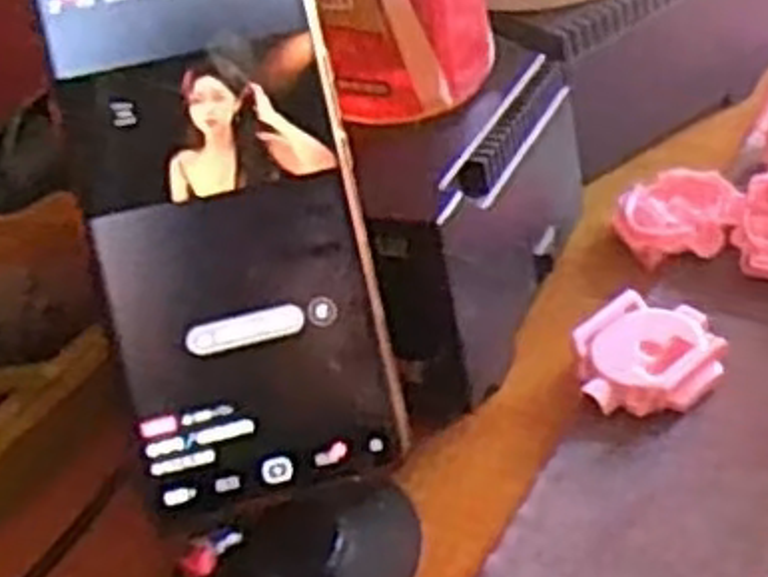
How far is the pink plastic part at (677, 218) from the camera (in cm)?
51.4
